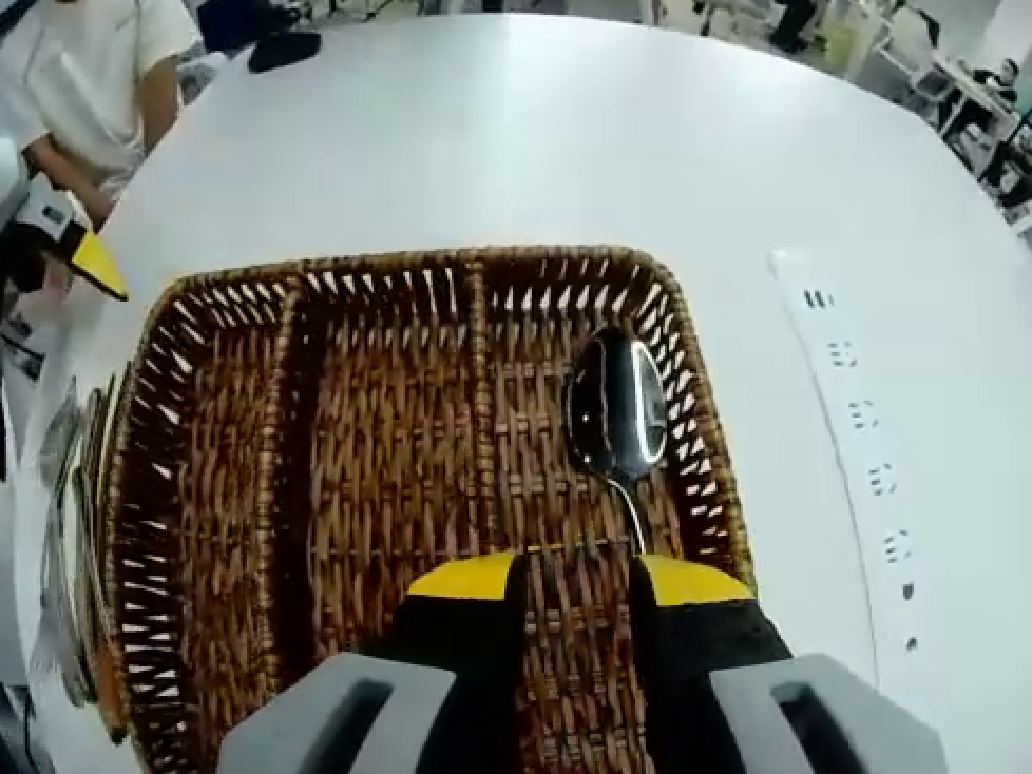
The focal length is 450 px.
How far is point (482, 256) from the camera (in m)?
0.176
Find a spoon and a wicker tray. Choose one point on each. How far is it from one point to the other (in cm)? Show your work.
Spoon: at (613, 391), depth ≈ 17.0 cm
Wicker tray: at (340, 424), depth ≈ 17.5 cm
Offset in the image plane ≈ 11.6 cm
Depth offset = 17.5 - 17.0 = 0.5 cm
Distance = √(offset in the image plane² + depth offset²) = √(11.6² + 0.5²) = 11.6 cm
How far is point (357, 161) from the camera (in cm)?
27.1
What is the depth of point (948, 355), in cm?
26.5
